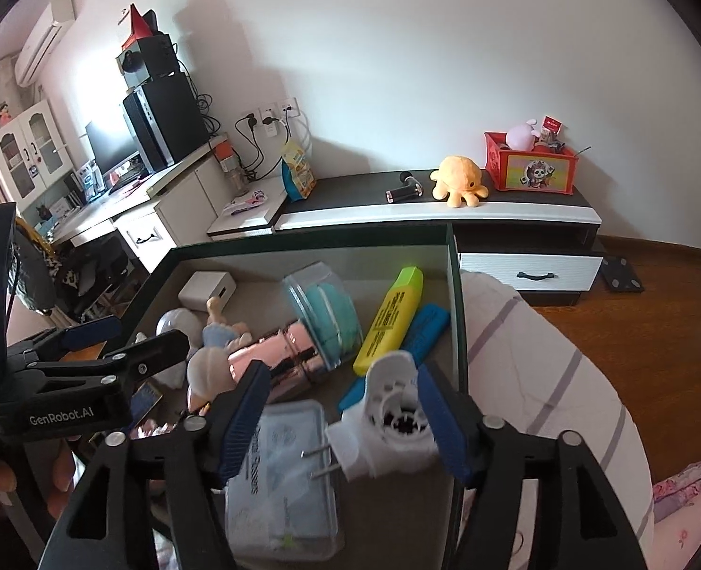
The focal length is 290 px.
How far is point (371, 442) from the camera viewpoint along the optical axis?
4.41 inches

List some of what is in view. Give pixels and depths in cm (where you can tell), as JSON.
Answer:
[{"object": "rose-gold case", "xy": [276, 352], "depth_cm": 16.4}, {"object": "dark green box", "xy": [458, 300], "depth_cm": 16.3}, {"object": "clear pouch", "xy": [286, 480]}, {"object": "white charger", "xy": [208, 289], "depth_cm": 25.6}, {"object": "clear case", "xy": [328, 315]}, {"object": "yellow highlighter", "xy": [390, 319], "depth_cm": 18.9}]

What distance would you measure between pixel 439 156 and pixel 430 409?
118.4 cm

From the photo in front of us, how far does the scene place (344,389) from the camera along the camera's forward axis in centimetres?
17.8

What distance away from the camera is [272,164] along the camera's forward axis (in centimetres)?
119.1

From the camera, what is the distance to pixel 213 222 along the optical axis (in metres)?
1.09

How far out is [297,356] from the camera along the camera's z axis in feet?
0.54

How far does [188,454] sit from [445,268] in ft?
0.70

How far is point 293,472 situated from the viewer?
121 mm

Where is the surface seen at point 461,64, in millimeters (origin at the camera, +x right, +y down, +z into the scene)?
(414, -814, 784)

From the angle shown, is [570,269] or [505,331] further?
[570,269]

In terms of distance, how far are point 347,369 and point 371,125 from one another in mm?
1099

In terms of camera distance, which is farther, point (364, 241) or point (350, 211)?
point (350, 211)

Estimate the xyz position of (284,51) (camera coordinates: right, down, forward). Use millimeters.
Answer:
(-248, -917, 844)

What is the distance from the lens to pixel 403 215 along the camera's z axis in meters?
0.89

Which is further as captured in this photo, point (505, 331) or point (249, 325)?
point (249, 325)

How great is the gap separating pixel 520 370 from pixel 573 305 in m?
1.14

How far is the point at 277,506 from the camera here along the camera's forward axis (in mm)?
109
